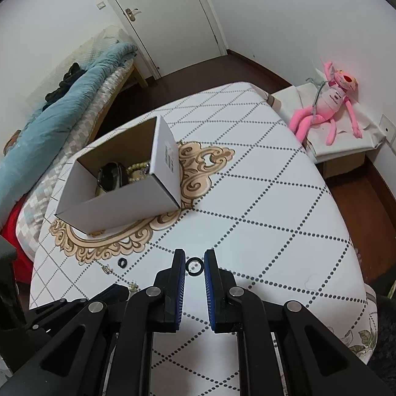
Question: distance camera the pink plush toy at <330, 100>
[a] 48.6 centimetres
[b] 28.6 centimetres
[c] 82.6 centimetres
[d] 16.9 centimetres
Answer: [a] 48.6 centimetres

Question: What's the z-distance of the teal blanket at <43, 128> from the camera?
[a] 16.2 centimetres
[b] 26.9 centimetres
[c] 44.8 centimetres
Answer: [c] 44.8 centimetres

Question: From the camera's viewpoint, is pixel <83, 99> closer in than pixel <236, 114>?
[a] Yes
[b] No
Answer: [b] No

